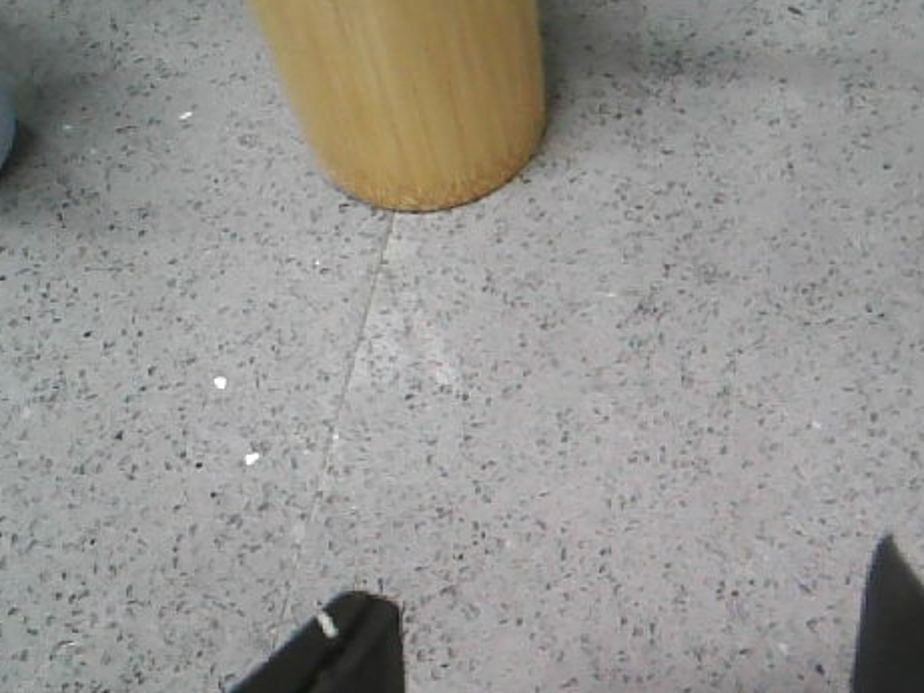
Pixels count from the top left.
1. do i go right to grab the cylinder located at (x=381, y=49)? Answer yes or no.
no
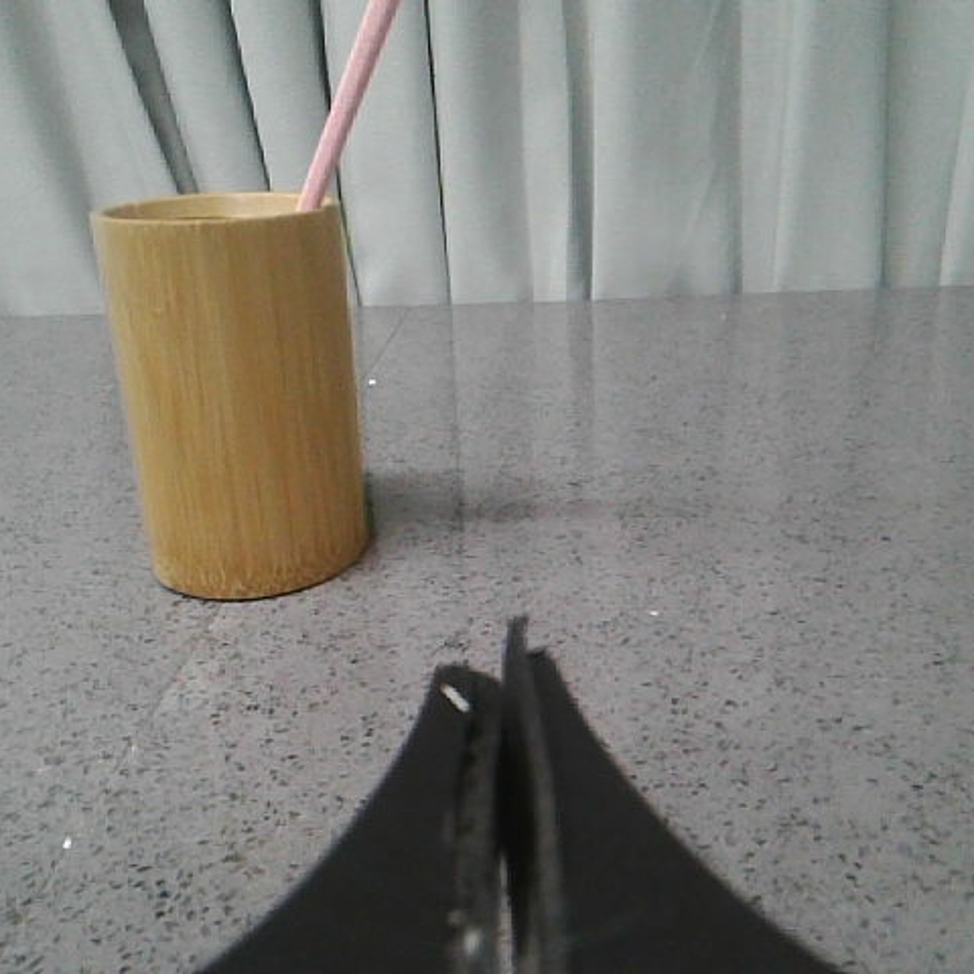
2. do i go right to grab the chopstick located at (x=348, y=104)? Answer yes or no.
no
